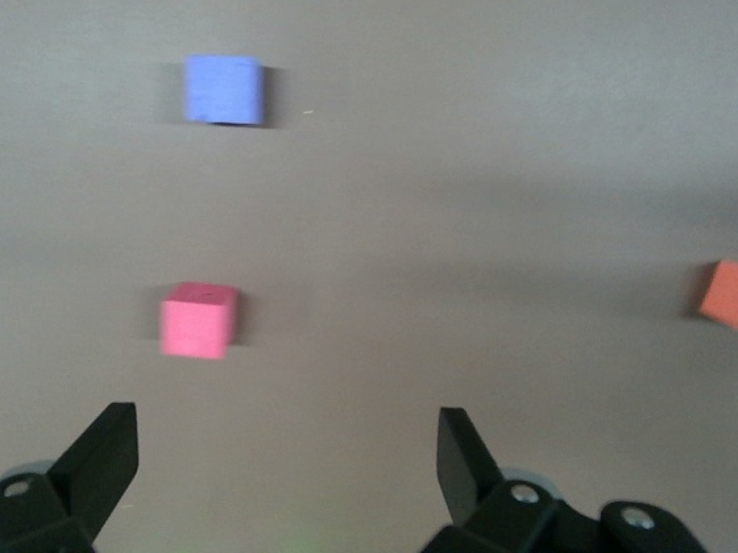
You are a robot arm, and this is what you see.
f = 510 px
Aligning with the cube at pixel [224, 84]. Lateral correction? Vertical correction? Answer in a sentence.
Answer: The end effector points straight at the cube at pixel [224, 84] after shifting 78 mm to the left and 179 mm up.
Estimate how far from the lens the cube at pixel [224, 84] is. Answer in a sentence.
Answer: Seen from the camera, the cube at pixel [224, 84] lies at a depth of 467 mm.
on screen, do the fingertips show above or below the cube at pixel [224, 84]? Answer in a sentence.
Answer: The fingertips appear below the cube at pixel [224, 84] in the image.
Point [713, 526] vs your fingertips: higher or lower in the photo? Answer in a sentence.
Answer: In the photo, point [713, 526] appears lower than the fingertips.
